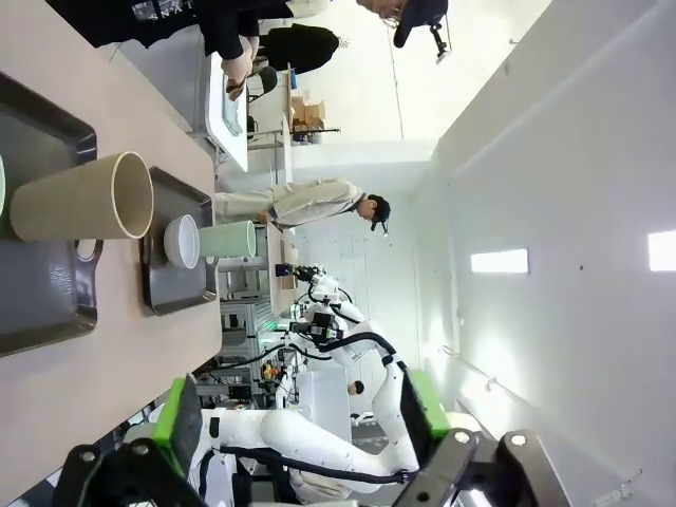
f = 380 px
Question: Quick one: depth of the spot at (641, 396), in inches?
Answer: 57 in

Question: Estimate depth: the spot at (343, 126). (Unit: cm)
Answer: 443 cm

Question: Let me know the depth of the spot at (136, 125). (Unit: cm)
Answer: 64 cm

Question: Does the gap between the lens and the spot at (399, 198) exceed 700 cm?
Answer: no

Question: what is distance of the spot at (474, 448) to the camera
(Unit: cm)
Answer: 9 cm

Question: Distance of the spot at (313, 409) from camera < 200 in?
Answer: yes

